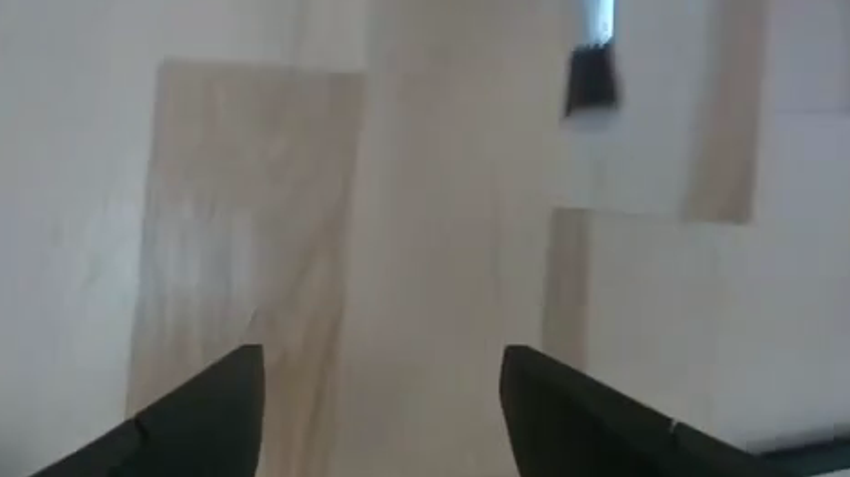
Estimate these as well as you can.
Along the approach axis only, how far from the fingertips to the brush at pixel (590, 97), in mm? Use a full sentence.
For the fingertips to be even with the brush at pixel (590, 97), the arm must advance 38 millimetres.

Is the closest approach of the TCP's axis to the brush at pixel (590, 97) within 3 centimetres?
nope

